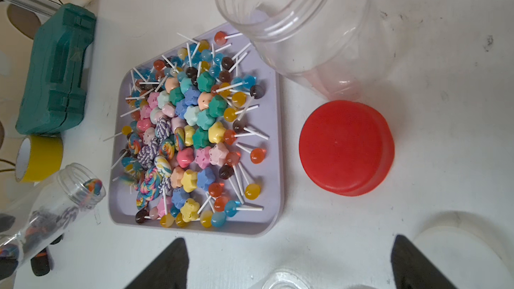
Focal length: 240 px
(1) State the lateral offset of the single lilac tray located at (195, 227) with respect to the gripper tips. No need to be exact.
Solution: 4in left, more or less.
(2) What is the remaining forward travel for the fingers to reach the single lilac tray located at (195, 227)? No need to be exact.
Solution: 5in forward.
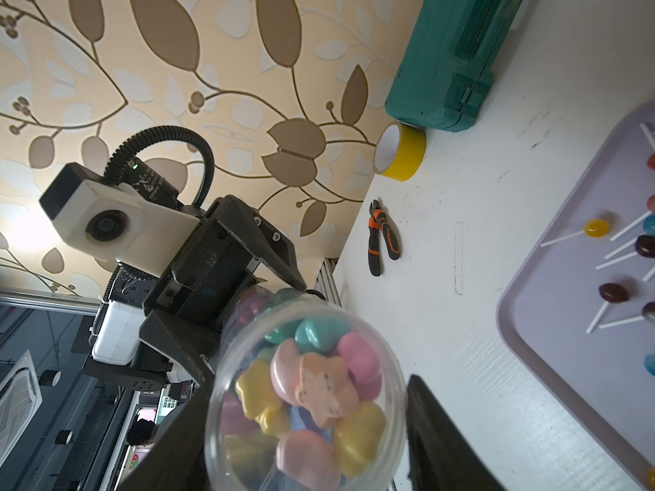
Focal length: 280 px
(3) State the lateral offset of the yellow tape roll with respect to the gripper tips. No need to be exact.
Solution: 6in right, more or less.
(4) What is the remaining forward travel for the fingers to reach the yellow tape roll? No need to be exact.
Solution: 16in forward.
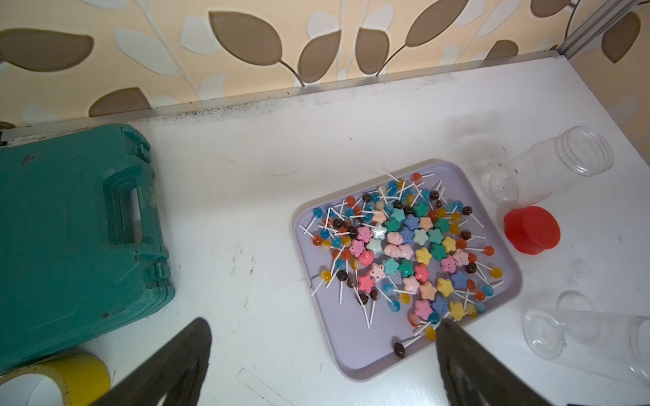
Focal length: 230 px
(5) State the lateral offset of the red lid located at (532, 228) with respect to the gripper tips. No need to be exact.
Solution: 13in right, more or less.
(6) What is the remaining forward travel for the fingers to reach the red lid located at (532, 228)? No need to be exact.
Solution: 9in forward.
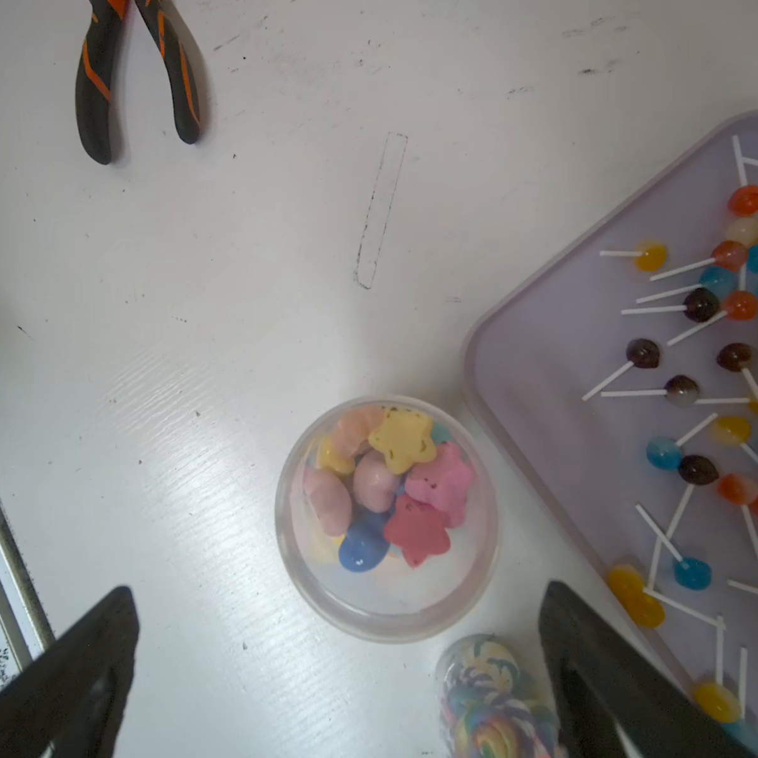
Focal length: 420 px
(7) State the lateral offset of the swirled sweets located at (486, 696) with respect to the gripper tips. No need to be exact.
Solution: 3in right, more or less.
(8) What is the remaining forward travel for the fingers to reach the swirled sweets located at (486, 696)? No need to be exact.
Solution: 2in forward.
